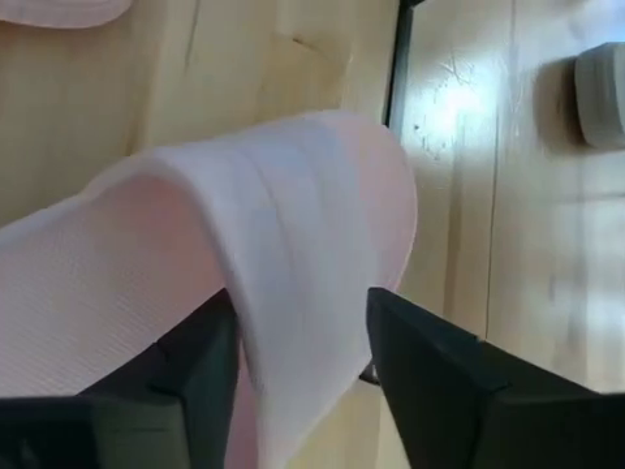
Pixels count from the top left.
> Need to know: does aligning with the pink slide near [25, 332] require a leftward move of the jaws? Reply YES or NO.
YES
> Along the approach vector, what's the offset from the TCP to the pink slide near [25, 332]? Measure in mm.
6 millimeters
